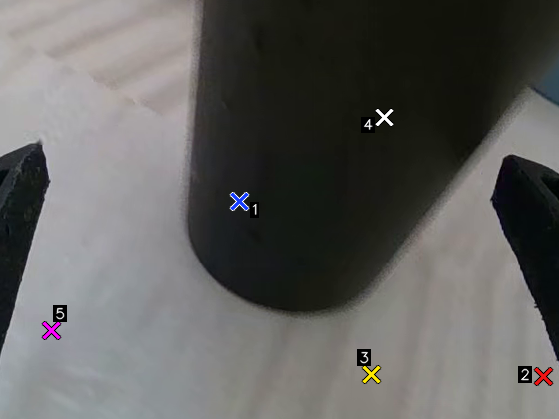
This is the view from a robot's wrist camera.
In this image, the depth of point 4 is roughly 116 mm.
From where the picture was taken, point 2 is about 183 mm away.
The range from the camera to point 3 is 170 mm.
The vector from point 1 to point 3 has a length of 63 mm.
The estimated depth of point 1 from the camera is 148 mm.
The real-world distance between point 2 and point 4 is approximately 110 mm.
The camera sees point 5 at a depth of 156 mm.
